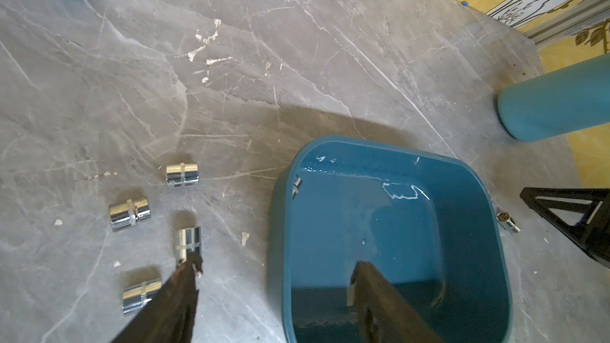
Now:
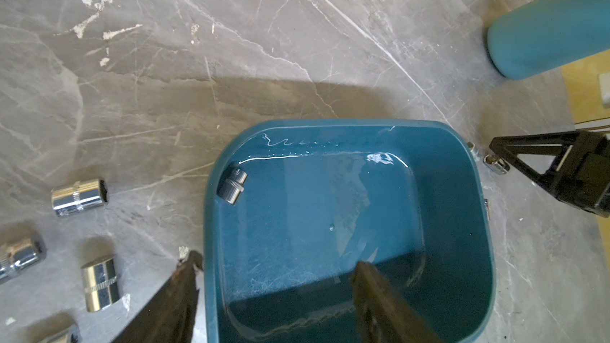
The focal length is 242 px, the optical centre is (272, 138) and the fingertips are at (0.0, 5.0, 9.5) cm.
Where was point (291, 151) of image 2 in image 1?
[334, 169]
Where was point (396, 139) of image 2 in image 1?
[421, 173]
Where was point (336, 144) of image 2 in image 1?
[370, 170]
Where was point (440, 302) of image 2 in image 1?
[458, 327]
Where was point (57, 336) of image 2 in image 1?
[153, 281]
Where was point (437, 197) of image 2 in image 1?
[457, 230]
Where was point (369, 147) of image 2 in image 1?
[397, 177]
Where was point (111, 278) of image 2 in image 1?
[196, 242]
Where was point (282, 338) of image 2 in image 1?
[320, 330]
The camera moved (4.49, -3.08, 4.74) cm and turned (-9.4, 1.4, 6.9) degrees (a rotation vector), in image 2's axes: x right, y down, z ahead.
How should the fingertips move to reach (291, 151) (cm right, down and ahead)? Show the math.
In image 1: (334, 169)
Lens distortion: small
With the camera's turn undone = (334, 169) rotated by (9.4, -1.4, -6.9) degrees = (328, 122)
Disparity in x = 328 - 291 = 37 px
Pixels from centre = 328 - 272 = 56 px
Depth = (focal length × move right - pixels from centre × move ahead) / disparity = (242 × 4.49 - 56 × 4.74) / 37 = (1086.58 - 265.44) / 37 = 821.14 / 37 = 22.2 cm
Right of the camera = (x - centre x) × depth / focal length = (291 - 272) × 22.2 / 242 = 1.7 cm
Down from the camera = (y - centre y) × depth / focal length = (151 - 138) × 22.2 / 242 = 1.2 cm
Offset = (right, down, depth) - fingertips = (1.7, 1.2, 22.2) - (0.0, 5.0, 9.5) = (1.7, -3.8, 12.7) cm
Is that point where the fingertips would close? no
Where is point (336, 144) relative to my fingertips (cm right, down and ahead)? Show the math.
In image 1: (370, 170)
Lens distortion: small
With the camera's turn undone = (370, 170) rotated by (9.4, -1.4, -6.9) degrees = (364, 119)
Disparity in x = 364 - 336 = 28 px
Pixels from centre = 364 - 272 = 92 px
Depth = (focal length × move right - pixels from centre × move ahead) / disparity = (242 × 4.49 - 92 × 4.74) / 28 = (1086.58 - 436.08) / 28 = 650.5 / 28 = 23.2 cm
Right of the camera = (x - centre x) × depth / focal length = (336 - 272) × 23.2 / 242 = 6.1 cm
Down from the camera = (y - centre y) × depth / focal length = (144 - 138) × 23.2 / 242 = 0.6 cm
Offset = (right, down, depth) - fingertips = (6.1, 0.6, 23.2) - (0.0, 5.0, 9.5) = (6.1, -4.4, 13.7) cm
Is that point where the fingertips would close? no
